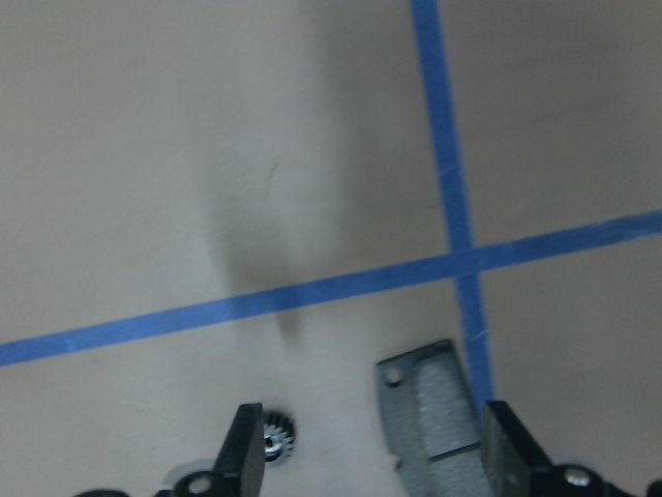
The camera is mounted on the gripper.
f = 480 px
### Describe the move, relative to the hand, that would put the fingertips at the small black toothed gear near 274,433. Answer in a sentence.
The move is 3.8 cm to the left, 2.7 cm down and 4.5 cm forward.

